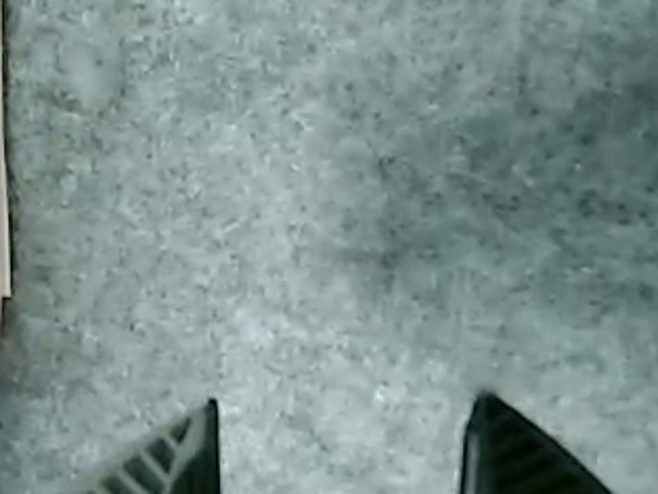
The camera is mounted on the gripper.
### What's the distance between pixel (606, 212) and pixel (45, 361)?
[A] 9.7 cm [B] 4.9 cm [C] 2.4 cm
A

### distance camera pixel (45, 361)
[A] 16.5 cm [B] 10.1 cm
A

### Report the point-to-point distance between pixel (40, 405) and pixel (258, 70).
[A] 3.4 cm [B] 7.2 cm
B

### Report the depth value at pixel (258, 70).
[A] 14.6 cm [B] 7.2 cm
A

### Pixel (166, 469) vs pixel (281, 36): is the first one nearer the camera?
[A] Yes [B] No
A

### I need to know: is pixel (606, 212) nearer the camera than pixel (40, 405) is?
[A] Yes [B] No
A

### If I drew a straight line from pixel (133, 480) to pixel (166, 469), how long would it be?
0.5 cm

